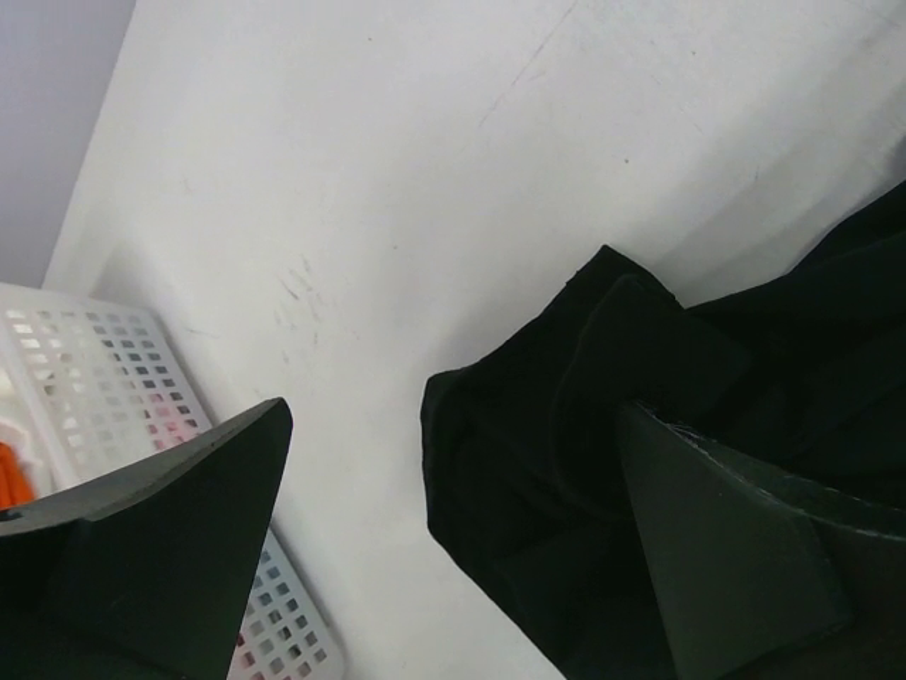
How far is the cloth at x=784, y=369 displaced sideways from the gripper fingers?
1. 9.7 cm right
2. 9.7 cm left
1
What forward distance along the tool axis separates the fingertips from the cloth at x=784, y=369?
1.5 cm.
